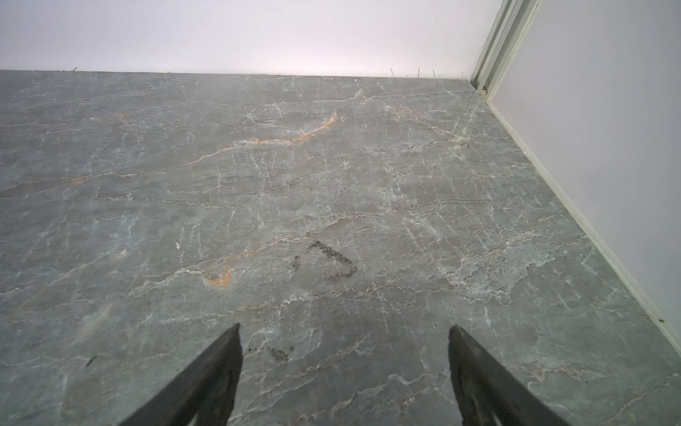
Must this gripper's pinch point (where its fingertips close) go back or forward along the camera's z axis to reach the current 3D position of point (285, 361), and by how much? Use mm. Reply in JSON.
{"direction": "forward", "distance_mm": 50}

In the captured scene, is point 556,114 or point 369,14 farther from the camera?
point 369,14

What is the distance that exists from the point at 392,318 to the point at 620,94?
11.04 inches

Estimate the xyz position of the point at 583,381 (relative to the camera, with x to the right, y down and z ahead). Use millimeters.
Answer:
(146, 101, 146)

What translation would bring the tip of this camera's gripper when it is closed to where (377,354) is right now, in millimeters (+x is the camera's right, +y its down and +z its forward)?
(21, 37, 55)

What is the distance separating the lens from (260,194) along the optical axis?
222mm

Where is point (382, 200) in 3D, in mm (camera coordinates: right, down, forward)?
(36, -4, 225)

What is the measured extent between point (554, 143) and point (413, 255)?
0.726ft

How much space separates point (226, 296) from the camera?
0.545ft

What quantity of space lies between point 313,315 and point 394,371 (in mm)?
59

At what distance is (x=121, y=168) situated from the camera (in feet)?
0.77

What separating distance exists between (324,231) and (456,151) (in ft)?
0.59

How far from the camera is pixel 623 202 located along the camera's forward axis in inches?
8.07

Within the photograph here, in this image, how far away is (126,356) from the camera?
0.14 meters

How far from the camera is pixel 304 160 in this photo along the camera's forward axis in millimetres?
253

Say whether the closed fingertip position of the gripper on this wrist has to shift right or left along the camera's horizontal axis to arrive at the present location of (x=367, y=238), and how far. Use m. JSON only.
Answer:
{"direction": "right", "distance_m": 0.020}

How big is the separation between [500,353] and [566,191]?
19.3 cm

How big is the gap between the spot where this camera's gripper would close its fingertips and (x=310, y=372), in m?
0.07

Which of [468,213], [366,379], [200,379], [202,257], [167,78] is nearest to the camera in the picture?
[200,379]

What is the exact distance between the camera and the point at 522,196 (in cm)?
23.7

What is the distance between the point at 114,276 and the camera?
17.1cm

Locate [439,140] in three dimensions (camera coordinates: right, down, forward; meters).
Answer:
(0.113, -0.073, 0.285)

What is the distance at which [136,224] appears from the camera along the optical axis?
0.20m

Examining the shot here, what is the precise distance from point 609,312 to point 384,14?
1.317 feet

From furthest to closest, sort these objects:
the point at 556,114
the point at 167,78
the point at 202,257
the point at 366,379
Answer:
the point at 167,78
the point at 556,114
the point at 202,257
the point at 366,379

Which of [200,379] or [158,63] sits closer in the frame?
[200,379]

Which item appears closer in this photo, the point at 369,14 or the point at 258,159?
the point at 258,159
